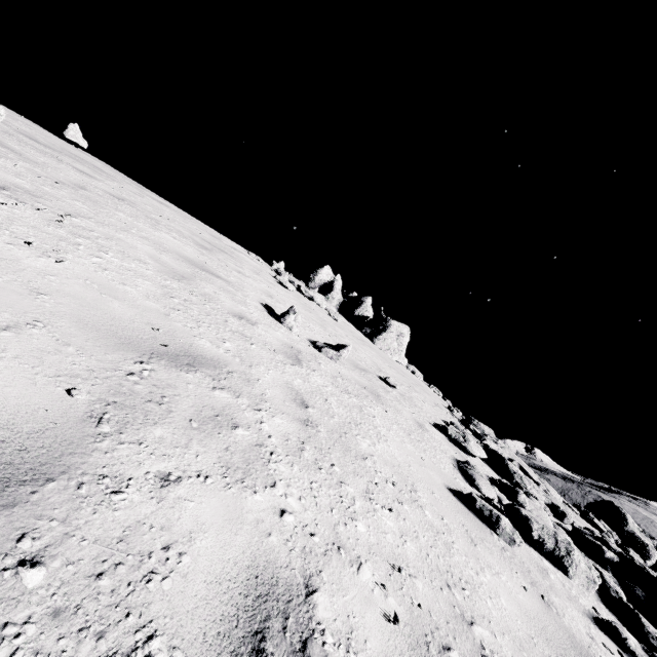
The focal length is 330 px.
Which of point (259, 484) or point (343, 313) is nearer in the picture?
point (259, 484)

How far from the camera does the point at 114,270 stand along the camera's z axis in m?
3.61

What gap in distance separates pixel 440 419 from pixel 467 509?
568cm

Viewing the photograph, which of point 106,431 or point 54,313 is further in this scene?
point 54,313

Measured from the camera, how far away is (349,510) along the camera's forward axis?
2.40 meters

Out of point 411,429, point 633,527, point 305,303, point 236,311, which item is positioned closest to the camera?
point 236,311

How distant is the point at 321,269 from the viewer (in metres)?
26.4

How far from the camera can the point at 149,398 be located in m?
2.09

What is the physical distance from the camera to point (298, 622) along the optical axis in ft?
4.58

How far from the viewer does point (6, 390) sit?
151 centimetres

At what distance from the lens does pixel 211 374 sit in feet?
9.60

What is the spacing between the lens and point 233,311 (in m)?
5.26

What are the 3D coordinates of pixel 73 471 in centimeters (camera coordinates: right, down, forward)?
(-106, 60, 137)

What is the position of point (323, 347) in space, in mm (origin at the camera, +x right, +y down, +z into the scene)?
(-95, 389, 6727)

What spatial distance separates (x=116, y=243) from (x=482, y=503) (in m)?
5.88

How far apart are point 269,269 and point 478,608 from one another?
1563 cm

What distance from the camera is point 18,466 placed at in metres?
1.25

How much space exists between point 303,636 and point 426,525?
1.97 metres

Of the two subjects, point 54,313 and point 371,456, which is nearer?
point 54,313

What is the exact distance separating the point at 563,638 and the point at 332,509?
2.37 metres

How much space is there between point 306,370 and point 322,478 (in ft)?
8.15

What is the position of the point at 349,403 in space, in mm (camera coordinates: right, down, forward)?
(310, 1110, 4832)

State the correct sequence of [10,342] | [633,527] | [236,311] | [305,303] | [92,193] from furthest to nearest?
[633,527] → [305,303] → [92,193] → [236,311] → [10,342]
